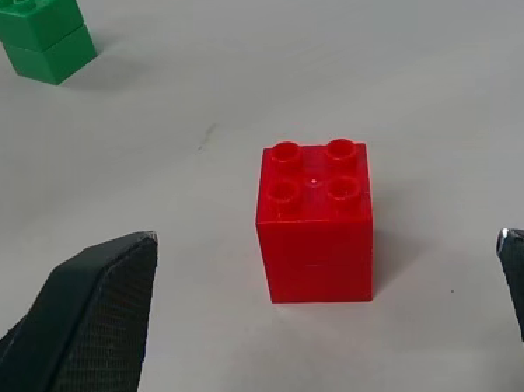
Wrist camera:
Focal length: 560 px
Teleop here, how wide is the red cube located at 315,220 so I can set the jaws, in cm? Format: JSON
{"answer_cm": 2.9}

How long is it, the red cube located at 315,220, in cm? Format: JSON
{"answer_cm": 4.4}

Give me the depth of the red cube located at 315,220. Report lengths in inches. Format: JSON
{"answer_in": 5.5}

